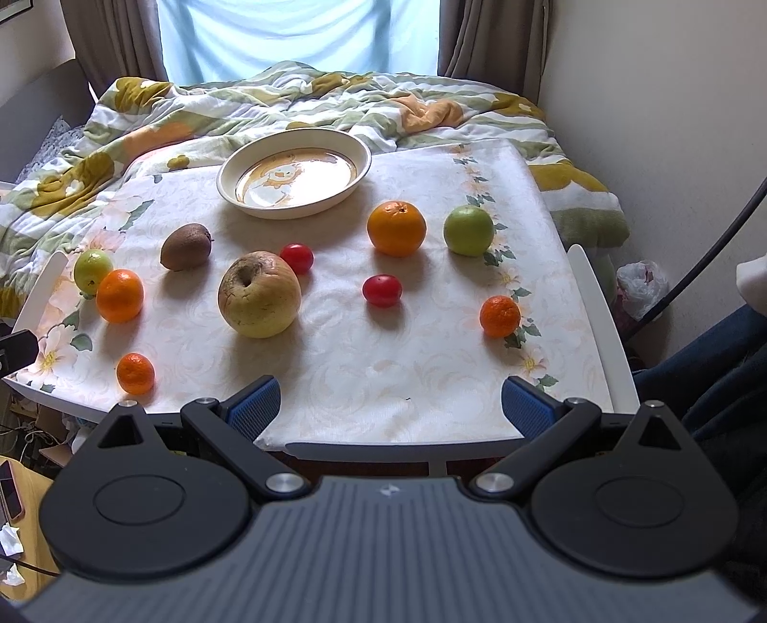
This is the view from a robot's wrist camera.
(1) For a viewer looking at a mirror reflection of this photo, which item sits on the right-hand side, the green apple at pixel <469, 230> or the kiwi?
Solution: the kiwi
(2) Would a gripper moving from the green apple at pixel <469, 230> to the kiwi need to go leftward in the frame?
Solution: yes
